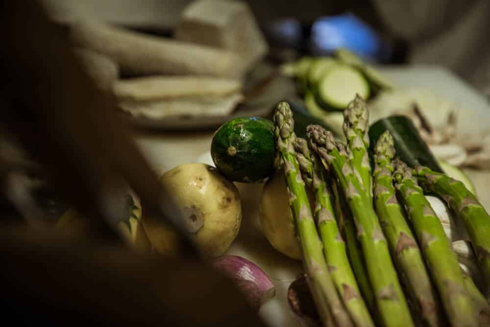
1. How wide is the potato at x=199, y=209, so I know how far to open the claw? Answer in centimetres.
about 6.6 centimetres
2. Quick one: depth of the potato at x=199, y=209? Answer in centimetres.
about 42.9 centimetres
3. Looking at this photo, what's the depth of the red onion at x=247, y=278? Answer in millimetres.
about 413 millimetres
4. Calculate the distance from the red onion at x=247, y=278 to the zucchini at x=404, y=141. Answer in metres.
about 0.207 metres
